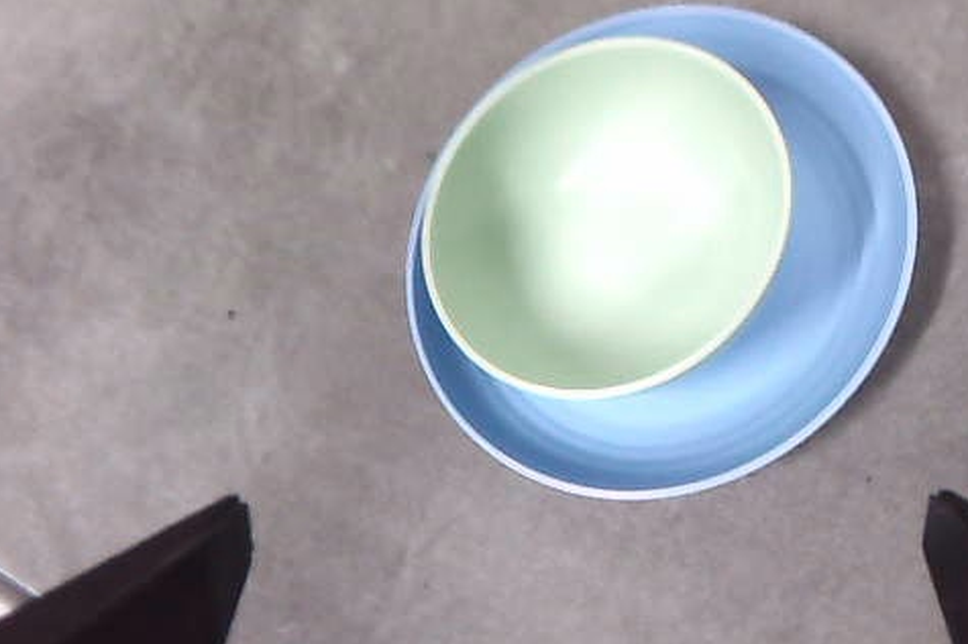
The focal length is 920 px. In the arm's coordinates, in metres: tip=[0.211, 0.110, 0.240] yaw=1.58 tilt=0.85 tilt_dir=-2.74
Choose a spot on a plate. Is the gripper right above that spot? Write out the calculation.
Plate: at (846, 253)
Going straight down, the gripper lands at: (838, 627)
Error right in the image ≈ 0.016 m
Error up in the image ≈ 0.133 m
Image right, in the arm's axes = (cos(yaw), sin(yaw)) = (cos(1.58), sin(1.58)) = (-0.009, 1.000)
Image up, in the arm's axes = (-sin(yaw), cos(yaw)) = (-1.000, -0.009)
Move = error right * image right + error up * image up = 0.016 * (-0.009, 1.000) + 0.133 * (-1.000, -0.009) = (-0.133, 0.015) m
Target = tip + move = (0.211, 0.110) + (-0.133, 0.015) = (0.078, 0.125) m
Distance to move = sqrt((-0.133)^2 + 0.015^2) = 0.134 m
Lined up (within 0.02 m)? 0.134 >= 0.02, so no
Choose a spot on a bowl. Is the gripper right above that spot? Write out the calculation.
Bowl: at (608, 212)
Going straight down, the gripper lands at: (838, 627)
Error right in the image ≈ -0.072 m
Error up in the image ≈ 0.157 m
Image right, in the arm's axes = (cos(yaw), sin(yaw)) = (cos(1.58), sin(1.58)) = (-0.009, 1.000)
Image up, in the arm's axes = (-sin(yaw), cos(yaw)) = (-1.000, -0.009)
Move = error right * image right + error up * image up = -0.072 * (-0.009, 1.000) + 0.157 * (-1.000, -0.009) = (-0.156, -0.073) m
Target = tip + move = (0.211, 0.110) + (-0.156, -0.073) = (0.055, 0.037) m
Distance to move = sqrt((-0.156)^2 + (-0.073)^2) = 0.172 m
Lined up (within 0.02 m)? 0.172 >= 0.02, so no
